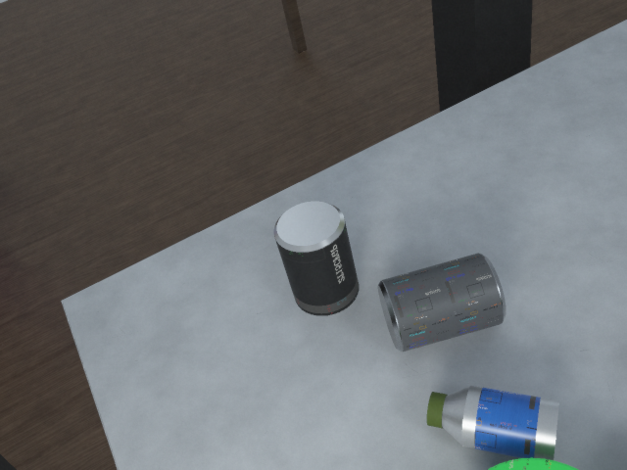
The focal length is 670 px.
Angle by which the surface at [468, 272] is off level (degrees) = 6
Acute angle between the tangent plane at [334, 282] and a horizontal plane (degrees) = 90
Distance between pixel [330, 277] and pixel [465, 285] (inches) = 5.4
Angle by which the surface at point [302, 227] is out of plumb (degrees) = 90
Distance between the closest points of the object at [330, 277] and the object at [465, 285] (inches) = 1.4
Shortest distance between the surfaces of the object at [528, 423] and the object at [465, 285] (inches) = 2.2
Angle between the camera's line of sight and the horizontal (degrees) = 43
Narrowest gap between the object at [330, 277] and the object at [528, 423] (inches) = 6.1
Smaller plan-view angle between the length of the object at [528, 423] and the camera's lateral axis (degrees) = 19
